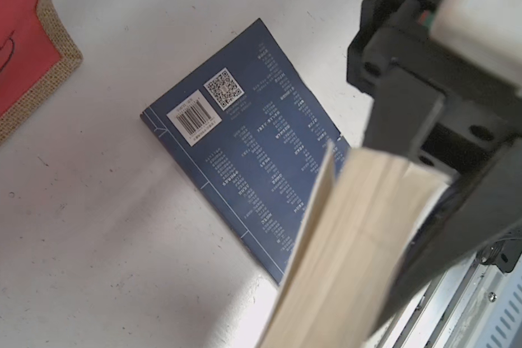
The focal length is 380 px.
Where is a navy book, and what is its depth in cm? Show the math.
Location: (242, 125)
Edges: (207, 199), (321, 107)
Span in pixels = sqrt((321 - 207)**2 + (199 - 107)**2) = 146 px
True span ~ 14.2 cm
Distance from the camera = focal length * true span / span in pixels = 380 * 14.2 / 146 = 37.0 cm
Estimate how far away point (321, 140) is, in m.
0.36
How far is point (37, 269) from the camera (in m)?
0.28
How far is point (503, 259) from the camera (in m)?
0.40
